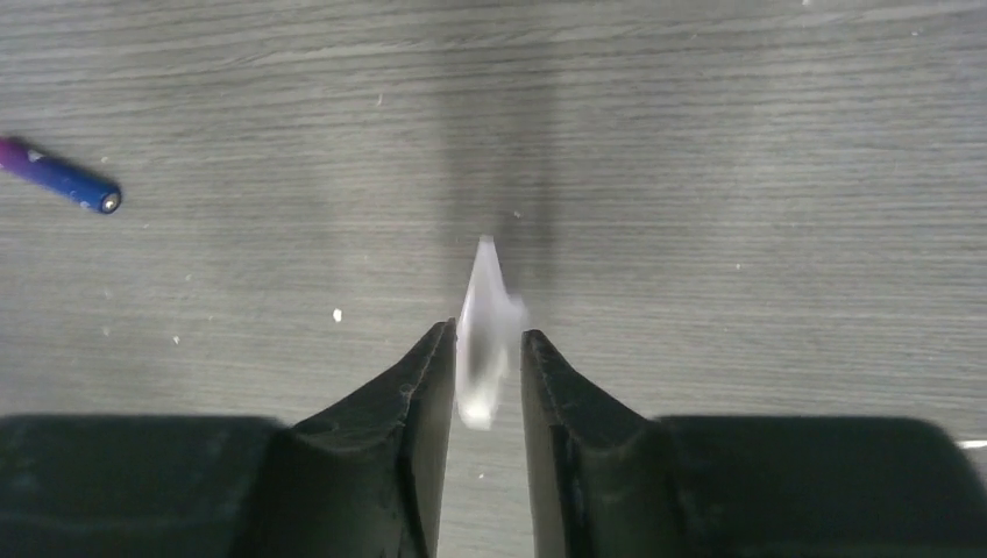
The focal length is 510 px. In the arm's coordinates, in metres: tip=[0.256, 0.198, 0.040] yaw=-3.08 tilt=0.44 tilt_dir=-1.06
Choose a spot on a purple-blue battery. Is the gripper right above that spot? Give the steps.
Purple-blue battery: at (91, 191)
Where the gripper would land: (503, 294)
Offset right in the picture ≈ -0.144 m
Offset up in the picture ≈ 0.031 m
Picture right, in the arm's axes = (cos(yaw), sin(yaw)) = (cos(-3.08), sin(-3.08)) = (-0.998, -0.062)
Picture up, in the arm's axes = (-sin(yaw), cos(yaw)) = (0.062, -0.998)
Move = offset right · picture right + offset up · picture up = -0.144 · (-0.998, -0.062) + 0.031 · (0.062, -0.998) = (0.146, -0.022) m
Goal = tip + move = (0.256, 0.198) + (0.146, -0.022) = (0.402, 0.176) m
Distance to move = √(0.146² + (-0.022)²) = 0.148 m
Lined up (within 0.02 m)? 0.148 ≥ 0.02, so no
